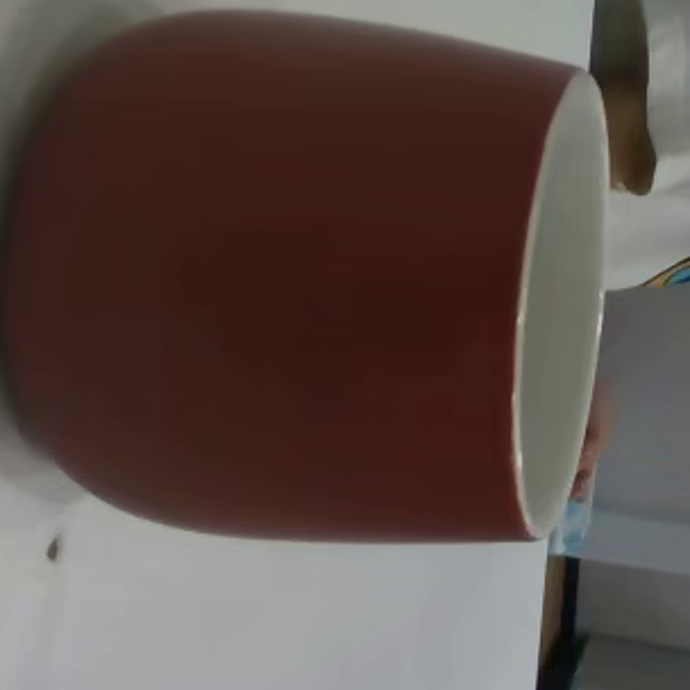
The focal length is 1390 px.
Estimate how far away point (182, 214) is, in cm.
21.2
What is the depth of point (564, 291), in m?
0.284
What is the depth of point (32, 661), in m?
0.254
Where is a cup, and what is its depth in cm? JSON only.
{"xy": [296, 305], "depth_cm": 20.9}
